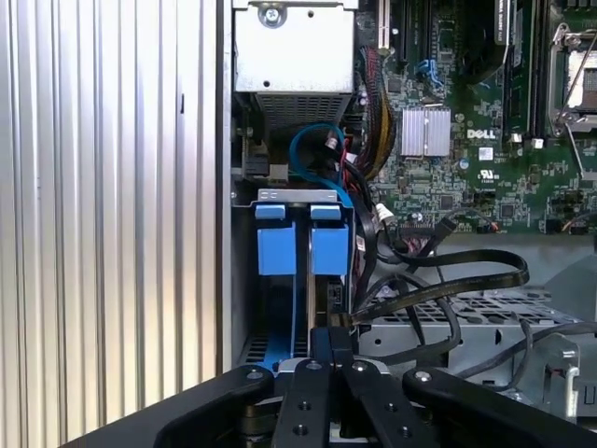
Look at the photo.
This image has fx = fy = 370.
Prompt: What distance is the spot at <134, 69> from the camera at?
Response: 13.9 in

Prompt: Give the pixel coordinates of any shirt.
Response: shirt not found

